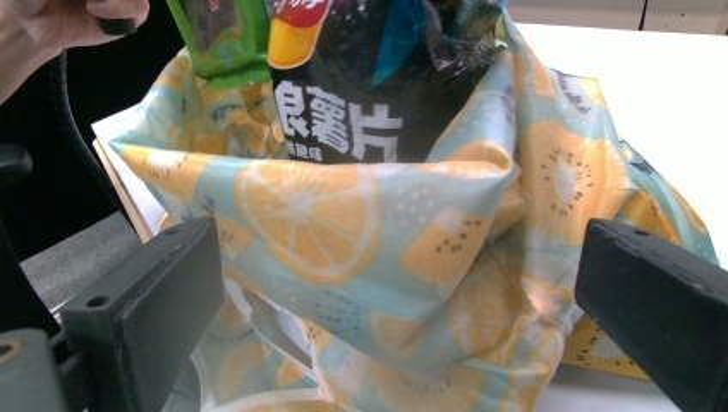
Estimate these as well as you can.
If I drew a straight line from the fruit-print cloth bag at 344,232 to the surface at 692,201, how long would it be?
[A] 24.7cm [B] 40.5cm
A
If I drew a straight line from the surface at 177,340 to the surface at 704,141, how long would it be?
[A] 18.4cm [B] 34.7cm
B
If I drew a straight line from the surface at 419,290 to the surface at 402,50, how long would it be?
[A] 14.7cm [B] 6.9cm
B
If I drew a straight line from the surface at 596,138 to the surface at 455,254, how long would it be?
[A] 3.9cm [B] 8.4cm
B
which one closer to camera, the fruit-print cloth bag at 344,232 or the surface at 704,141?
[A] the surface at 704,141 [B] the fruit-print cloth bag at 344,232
B
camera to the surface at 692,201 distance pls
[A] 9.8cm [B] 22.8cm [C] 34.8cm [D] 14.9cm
B
